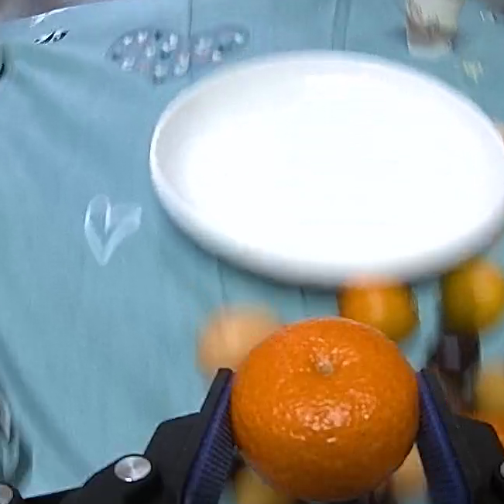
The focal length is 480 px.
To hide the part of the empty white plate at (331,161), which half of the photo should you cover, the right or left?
right

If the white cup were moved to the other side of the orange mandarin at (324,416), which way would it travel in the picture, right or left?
left

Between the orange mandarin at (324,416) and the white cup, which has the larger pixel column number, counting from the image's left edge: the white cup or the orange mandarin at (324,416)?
the white cup

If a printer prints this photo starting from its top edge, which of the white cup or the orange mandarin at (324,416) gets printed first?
the white cup

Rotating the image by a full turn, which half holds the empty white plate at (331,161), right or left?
right

